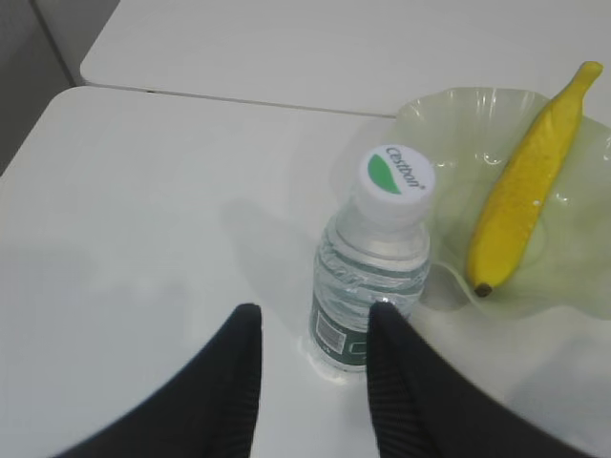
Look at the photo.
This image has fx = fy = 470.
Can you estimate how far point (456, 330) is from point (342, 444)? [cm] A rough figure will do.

Estimated: 11 cm.

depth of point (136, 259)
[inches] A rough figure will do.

14 in, roughly.

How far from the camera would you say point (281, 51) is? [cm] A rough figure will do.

That's 53 cm.

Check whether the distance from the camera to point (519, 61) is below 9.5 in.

No

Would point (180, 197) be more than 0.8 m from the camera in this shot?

No

